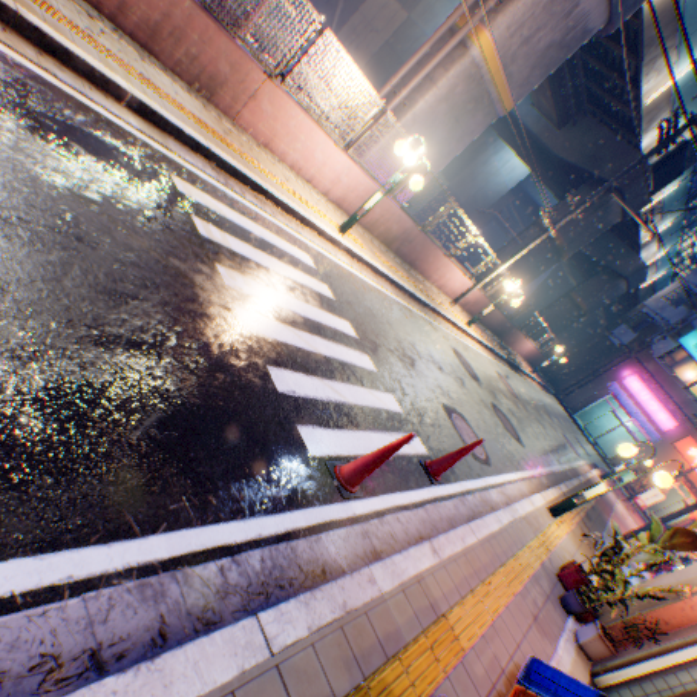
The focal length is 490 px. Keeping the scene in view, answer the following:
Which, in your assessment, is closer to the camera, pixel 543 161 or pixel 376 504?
pixel 376 504

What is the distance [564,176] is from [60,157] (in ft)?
87.9

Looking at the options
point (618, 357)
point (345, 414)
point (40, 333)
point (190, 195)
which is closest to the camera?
point (40, 333)

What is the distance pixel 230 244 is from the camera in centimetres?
629

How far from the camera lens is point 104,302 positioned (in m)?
3.53

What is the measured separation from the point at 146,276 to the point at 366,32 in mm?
28456

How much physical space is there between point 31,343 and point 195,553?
1.58 metres

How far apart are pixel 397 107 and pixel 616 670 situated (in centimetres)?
1359

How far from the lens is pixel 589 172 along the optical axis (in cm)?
2486

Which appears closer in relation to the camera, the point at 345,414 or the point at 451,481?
the point at 345,414

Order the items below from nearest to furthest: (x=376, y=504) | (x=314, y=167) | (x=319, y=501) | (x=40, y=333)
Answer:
(x=40, y=333), (x=319, y=501), (x=376, y=504), (x=314, y=167)

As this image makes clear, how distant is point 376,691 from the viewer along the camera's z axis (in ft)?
9.37

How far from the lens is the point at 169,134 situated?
6928mm

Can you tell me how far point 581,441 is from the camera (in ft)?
109

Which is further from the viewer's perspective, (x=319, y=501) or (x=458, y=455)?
(x=458, y=455)

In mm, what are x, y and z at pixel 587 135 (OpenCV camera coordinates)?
(10771, -9575, 25212)

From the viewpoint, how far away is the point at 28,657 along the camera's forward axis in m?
1.69

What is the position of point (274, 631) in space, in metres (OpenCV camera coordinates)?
(-0.41, 1.57, 2.52)

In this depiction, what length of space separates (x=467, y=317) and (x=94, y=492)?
21.3 m

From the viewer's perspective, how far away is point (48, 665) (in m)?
1.73

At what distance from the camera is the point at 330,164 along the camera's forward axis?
38.4 feet

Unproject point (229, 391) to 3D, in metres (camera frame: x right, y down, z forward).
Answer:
(-1.04, 0.38, 4.10)

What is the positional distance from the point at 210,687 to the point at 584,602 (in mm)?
6721
